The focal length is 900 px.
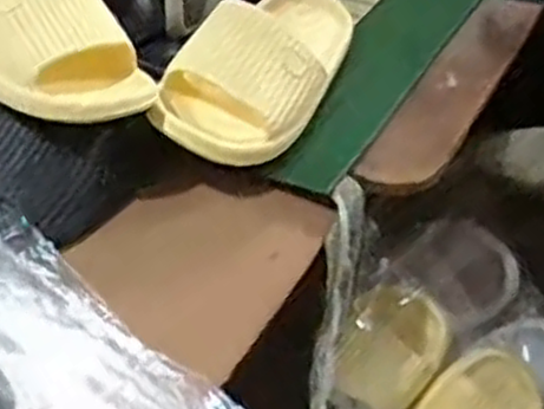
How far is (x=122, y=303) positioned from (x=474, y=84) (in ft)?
1.277

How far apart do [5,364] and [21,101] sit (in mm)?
186

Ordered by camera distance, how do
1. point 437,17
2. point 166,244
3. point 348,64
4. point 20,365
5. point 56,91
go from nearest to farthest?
point 20,365, point 56,91, point 166,244, point 348,64, point 437,17

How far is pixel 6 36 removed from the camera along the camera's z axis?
61.2 cm

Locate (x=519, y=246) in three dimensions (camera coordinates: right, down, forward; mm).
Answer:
(330, 55, 1226)

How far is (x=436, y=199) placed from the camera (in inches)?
35.60

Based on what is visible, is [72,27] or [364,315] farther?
[364,315]

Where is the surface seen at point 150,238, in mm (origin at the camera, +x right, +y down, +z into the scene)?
(-92, 25, 675)

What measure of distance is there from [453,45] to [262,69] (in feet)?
0.857

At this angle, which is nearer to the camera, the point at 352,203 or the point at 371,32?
the point at 352,203

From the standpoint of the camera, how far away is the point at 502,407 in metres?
0.812

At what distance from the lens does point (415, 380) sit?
83.2 centimetres

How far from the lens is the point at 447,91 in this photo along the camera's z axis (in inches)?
32.30

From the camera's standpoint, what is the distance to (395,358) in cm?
82.8

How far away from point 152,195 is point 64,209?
0.218ft

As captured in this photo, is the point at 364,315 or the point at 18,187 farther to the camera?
the point at 364,315

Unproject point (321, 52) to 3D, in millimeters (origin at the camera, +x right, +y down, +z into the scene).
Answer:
(44, -135, 793)

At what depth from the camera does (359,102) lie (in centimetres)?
76.3

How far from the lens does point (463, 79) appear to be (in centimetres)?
83.6

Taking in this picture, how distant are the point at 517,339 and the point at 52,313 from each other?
512 mm

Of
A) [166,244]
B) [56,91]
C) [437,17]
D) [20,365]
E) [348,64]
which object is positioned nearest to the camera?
[20,365]

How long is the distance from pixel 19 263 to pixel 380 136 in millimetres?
309

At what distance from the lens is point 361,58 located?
807mm
